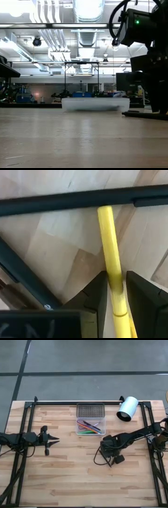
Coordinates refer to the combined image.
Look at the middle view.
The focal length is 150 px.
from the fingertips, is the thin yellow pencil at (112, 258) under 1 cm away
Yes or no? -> No
